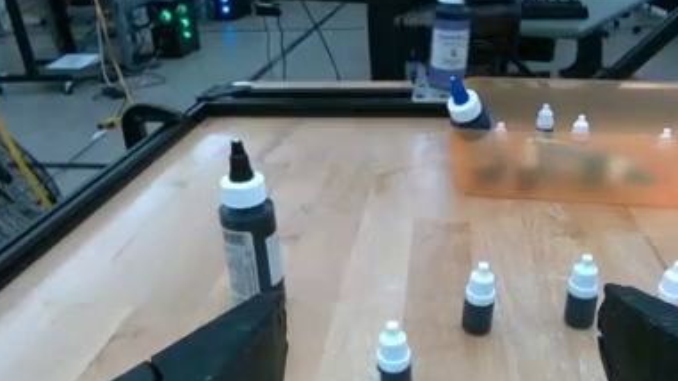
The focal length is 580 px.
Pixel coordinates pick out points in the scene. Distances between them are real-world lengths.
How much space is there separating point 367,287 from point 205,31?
5267 millimetres

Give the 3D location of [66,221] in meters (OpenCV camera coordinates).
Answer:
(-0.241, 0.028, 0.530)

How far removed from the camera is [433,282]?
0.415 m

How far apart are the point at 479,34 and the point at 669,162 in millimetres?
313

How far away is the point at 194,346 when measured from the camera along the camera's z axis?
0.082m

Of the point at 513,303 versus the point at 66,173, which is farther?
the point at 66,173

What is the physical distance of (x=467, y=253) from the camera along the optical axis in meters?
0.446

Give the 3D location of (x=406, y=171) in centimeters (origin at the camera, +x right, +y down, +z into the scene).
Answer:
(7.1, -1.9, 59.3)

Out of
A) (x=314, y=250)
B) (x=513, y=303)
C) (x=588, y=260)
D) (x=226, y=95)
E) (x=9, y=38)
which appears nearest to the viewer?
(x=588, y=260)

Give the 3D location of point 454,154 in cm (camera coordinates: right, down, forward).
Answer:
(10.5, -3.3, 51.4)

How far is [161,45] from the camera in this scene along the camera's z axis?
14.537ft

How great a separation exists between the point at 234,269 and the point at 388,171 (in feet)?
0.841

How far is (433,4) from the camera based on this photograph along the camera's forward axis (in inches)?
40.48

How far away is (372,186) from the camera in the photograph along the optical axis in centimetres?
56.8

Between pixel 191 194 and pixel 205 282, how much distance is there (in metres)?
0.162

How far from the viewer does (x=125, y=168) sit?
2.039ft

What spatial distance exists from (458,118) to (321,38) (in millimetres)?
3065

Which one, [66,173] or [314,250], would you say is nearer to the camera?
[314,250]

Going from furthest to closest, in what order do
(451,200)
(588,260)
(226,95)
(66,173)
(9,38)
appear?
(9,38)
(66,173)
(226,95)
(451,200)
(588,260)

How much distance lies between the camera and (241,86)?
33.17 inches

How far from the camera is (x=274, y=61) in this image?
3669mm

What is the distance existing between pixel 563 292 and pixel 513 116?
28.8 centimetres

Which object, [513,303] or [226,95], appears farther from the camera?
[226,95]
